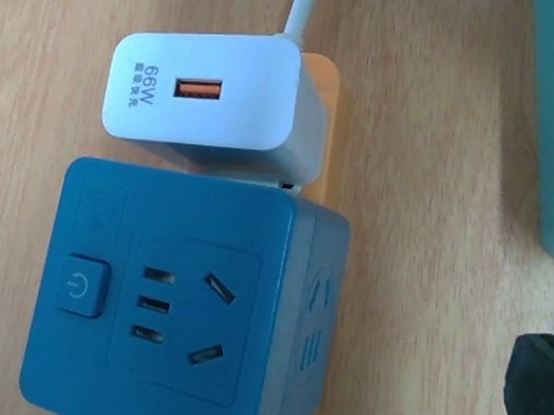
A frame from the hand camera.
Question: Distance between the spot at pixel column 269, row 126 and the spot at pixel column 461, row 186 please
Report lengths in mm. Just the number.
Answer: 94

Question: Distance between the spot at pixel column 90, row 268 and the spot at pixel column 202, row 56 please
Report lengths in mm. Just the number.
Answer: 57

Question: Distance between the spot at pixel column 16, row 106 and the spot at pixel column 526, row 244 please
Report lengths in mm. Just the number.
Answer: 215

Question: How far away from the viewer does the spot at pixel column 90, row 268 sit? Report lengths in mm. Just the number.
Answer: 124

Question: Depth estimate for the spot at pixel column 369, row 372, please. Report lengths in mm. Just the number.
Answer: 198

Question: Would the spot at pixel column 16, row 106 be more than 300 mm from the camera in this shot? Return a boolean.
Answer: False

Question: distance camera the spot at pixel column 461, row 186
Report lengths in mm. Just the number.
Answer: 197

